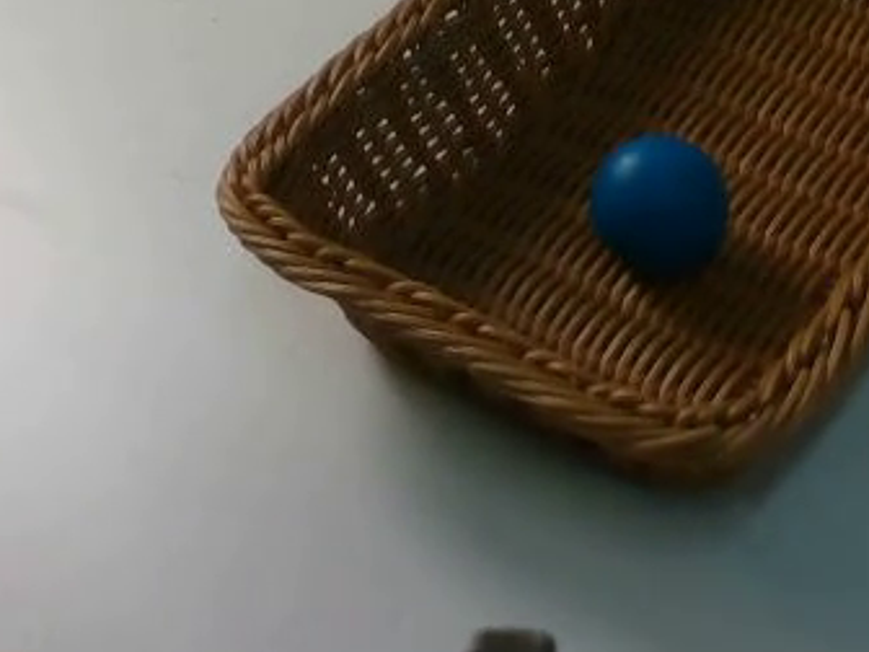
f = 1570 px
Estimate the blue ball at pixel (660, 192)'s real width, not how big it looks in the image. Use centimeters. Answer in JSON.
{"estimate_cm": 4.2}

